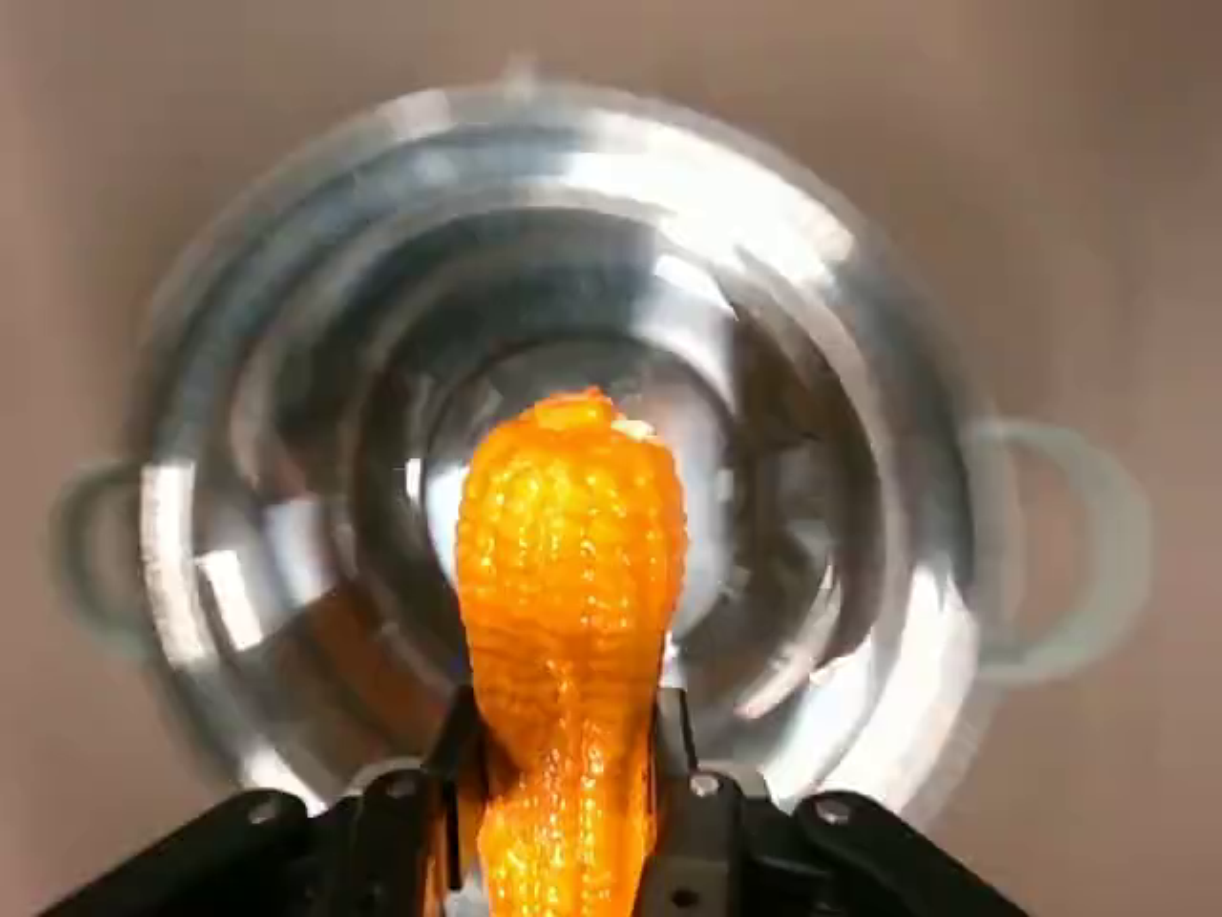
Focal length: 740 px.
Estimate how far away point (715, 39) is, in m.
0.285
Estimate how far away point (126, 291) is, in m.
0.323
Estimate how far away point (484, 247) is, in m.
0.268
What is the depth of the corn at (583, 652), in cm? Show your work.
Real span ≈ 3.6 cm
Edges: (466, 652), (663, 652)
Apparent span = 663 − 466 = 197 px
Depth = focal length × real span / apparent span = 740 × 3.6 / 197 = 13.5 cm
